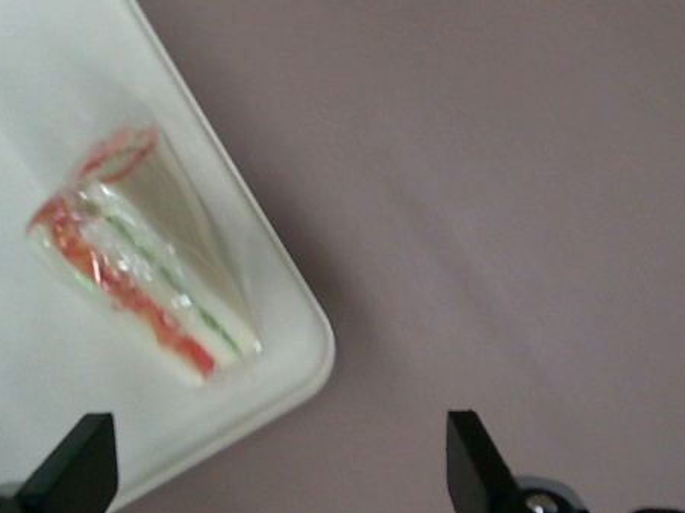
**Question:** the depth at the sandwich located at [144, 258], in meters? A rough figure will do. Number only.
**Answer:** 0.26

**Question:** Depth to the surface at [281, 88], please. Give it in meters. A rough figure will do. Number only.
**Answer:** 0.33

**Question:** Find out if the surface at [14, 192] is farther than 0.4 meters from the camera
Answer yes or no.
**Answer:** no

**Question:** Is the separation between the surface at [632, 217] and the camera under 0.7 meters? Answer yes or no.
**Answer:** yes

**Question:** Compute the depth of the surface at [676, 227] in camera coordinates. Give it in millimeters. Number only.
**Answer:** 342

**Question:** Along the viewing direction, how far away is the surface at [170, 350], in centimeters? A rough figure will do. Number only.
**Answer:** 31

